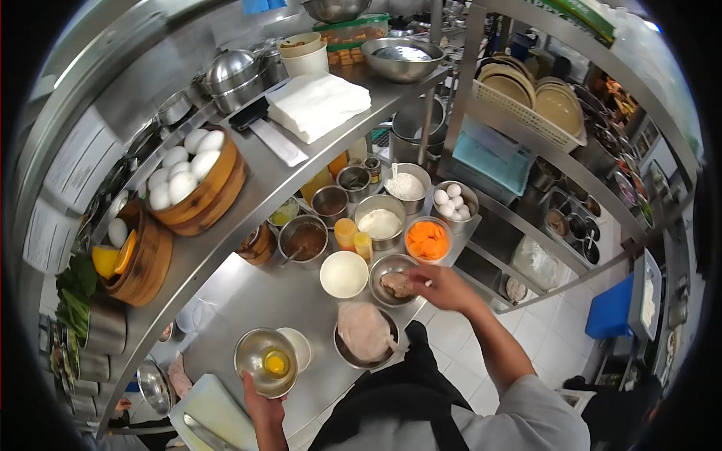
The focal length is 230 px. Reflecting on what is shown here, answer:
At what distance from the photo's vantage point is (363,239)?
1.975ft

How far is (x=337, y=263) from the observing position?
65.9 centimetres

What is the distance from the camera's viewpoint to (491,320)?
346 millimetres

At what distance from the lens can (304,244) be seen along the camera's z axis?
726mm

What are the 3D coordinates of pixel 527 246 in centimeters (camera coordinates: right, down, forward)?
(81.1, 12.8, 89.6)

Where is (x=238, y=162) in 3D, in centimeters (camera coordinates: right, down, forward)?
(-17.0, -8.2, 28.7)

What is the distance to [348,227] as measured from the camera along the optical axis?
61.4cm

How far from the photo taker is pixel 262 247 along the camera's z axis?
694 mm

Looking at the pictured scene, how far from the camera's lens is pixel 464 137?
760 mm

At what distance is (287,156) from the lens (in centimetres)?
30.7

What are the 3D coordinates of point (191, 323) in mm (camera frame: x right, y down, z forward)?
(-617, 376, 617)

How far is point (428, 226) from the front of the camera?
683 millimetres

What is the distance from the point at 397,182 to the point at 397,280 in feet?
1.072

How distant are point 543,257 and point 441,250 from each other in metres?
0.735

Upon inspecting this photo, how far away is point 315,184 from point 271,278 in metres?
0.349

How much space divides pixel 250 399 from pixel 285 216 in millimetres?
568
